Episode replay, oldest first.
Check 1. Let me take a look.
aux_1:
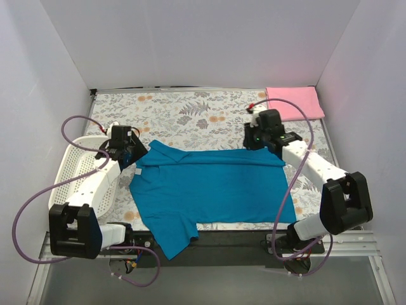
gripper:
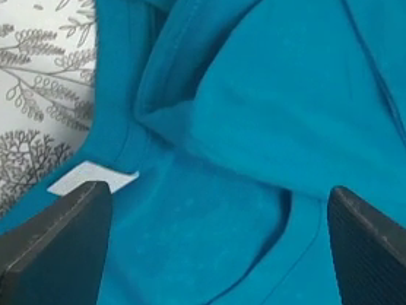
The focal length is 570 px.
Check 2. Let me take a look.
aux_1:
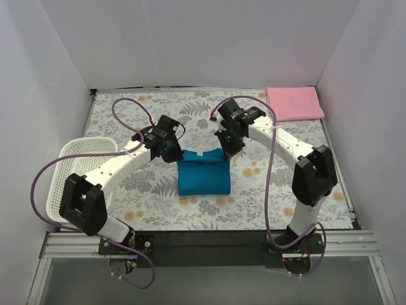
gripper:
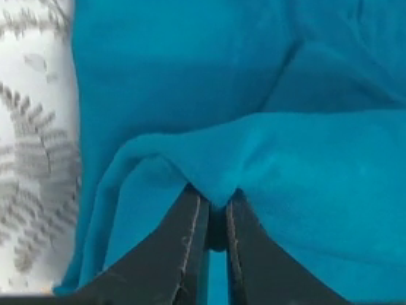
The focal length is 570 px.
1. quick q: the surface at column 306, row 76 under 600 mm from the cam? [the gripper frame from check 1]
Yes.
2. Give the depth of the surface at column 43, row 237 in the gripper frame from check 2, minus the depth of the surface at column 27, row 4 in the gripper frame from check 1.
55 mm.
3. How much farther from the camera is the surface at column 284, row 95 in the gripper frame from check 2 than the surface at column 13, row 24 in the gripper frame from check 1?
45 mm.
